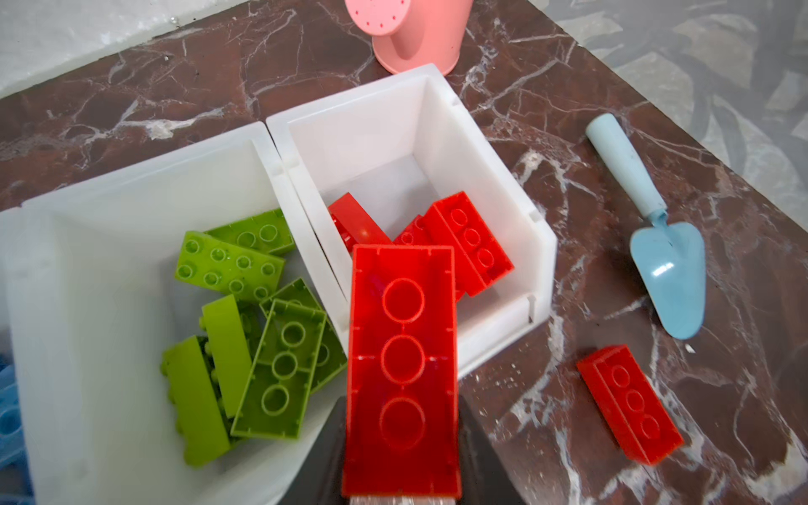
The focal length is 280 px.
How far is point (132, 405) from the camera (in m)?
0.135
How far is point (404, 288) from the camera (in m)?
0.087
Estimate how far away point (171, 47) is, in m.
0.281
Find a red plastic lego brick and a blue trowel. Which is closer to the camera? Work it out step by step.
Red plastic lego brick: at (644, 428), depth ≈ 19.0 cm
Blue trowel: at (666, 246), depth ≈ 23.0 cm
Compare the depths: 19.0 < 23.0
Answer: red plastic lego brick
